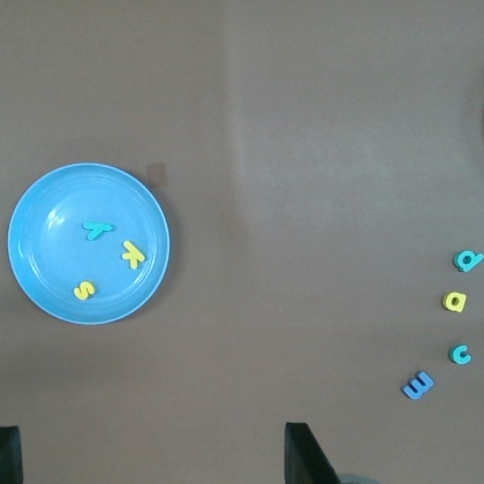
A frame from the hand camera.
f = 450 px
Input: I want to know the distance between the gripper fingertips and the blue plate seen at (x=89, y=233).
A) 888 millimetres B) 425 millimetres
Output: B)
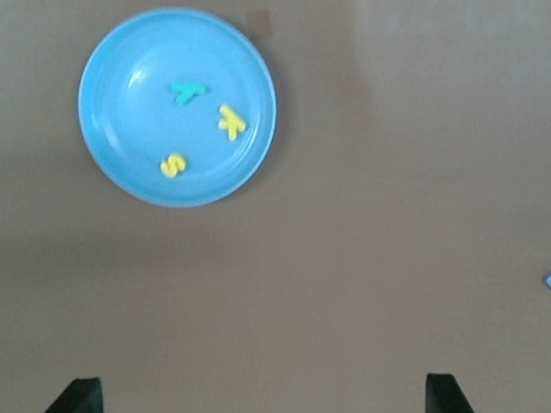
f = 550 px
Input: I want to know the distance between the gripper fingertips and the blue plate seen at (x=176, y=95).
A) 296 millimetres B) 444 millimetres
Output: B)
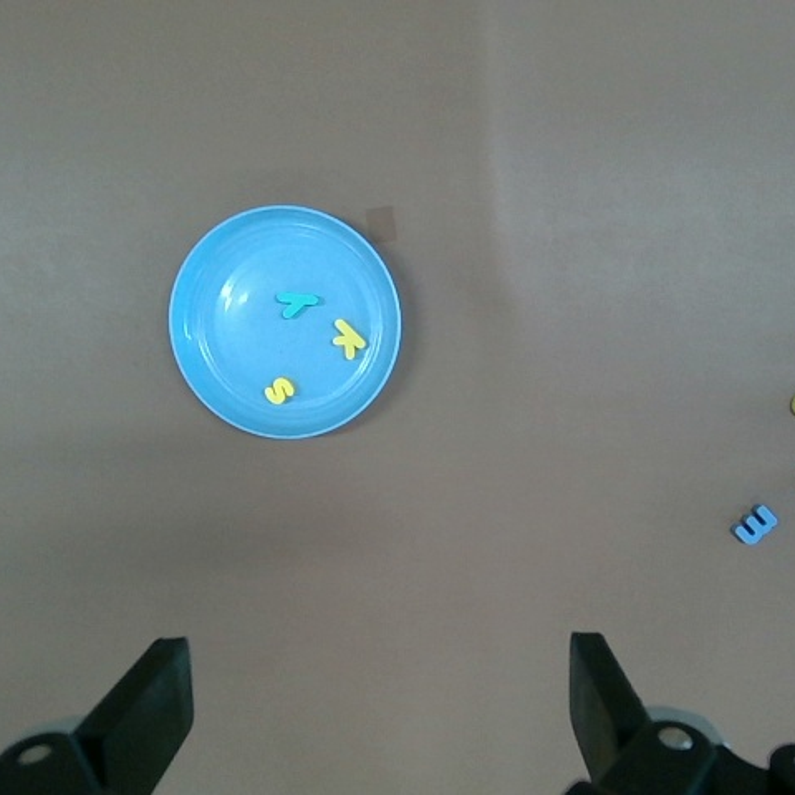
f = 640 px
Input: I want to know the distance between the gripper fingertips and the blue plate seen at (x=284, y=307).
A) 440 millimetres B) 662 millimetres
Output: A)
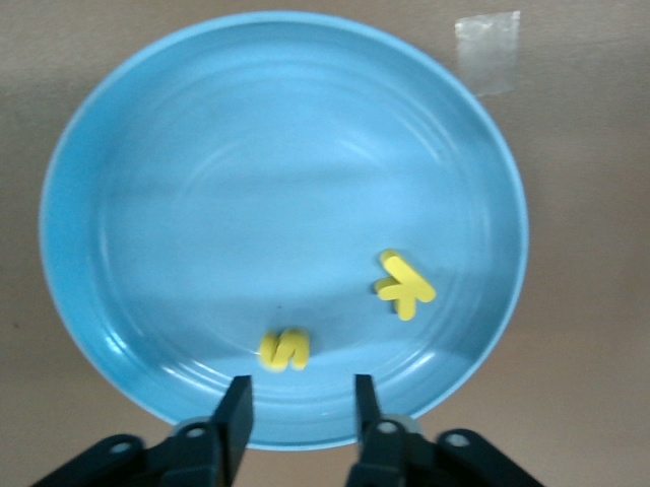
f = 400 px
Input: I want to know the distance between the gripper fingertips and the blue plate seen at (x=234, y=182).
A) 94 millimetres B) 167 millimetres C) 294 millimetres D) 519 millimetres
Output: A)
